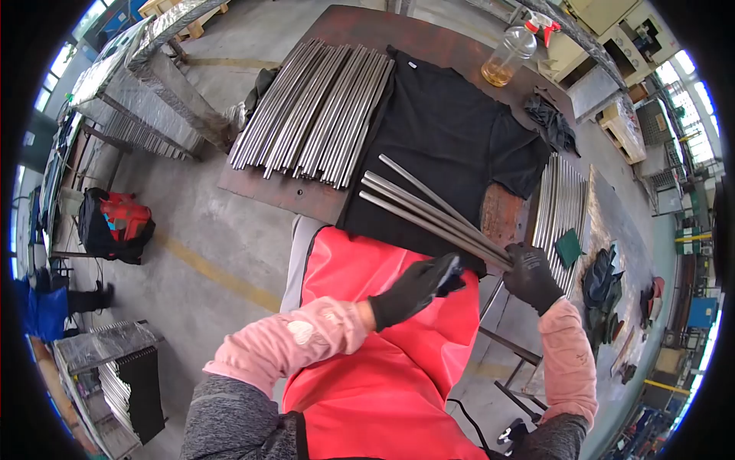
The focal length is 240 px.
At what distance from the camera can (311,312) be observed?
0.980 ft

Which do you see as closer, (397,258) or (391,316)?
(391,316)

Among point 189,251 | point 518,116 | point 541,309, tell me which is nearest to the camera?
point 541,309

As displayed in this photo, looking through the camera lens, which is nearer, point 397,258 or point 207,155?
point 397,258

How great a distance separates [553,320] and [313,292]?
0.436 metres

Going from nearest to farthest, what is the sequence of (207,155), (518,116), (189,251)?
(518,116)
(189,251)
(207,155)

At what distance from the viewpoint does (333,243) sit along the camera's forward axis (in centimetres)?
48.9

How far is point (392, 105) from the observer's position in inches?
17.91

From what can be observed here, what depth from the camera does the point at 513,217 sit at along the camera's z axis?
456 millimetres

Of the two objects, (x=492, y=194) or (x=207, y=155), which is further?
(x=207, y=155)

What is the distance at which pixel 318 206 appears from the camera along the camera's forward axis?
16.81 inches

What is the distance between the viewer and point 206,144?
106.3cm

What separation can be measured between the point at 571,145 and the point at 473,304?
57.8 centimetres

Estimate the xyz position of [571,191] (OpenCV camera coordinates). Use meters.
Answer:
(0.533, -0.110, 0.452)

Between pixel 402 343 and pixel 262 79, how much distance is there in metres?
0.645

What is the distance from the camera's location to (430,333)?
447mm

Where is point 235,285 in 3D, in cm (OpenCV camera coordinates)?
(-72.0, 27.6, 106.8)

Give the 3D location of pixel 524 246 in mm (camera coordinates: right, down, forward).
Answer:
(268, 24, 350)

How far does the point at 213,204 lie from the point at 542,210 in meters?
1.462

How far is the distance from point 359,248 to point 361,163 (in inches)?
6.80

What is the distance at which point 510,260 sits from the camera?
354 millimetres

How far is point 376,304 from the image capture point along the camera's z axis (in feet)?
1.010

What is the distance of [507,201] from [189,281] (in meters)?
1.496
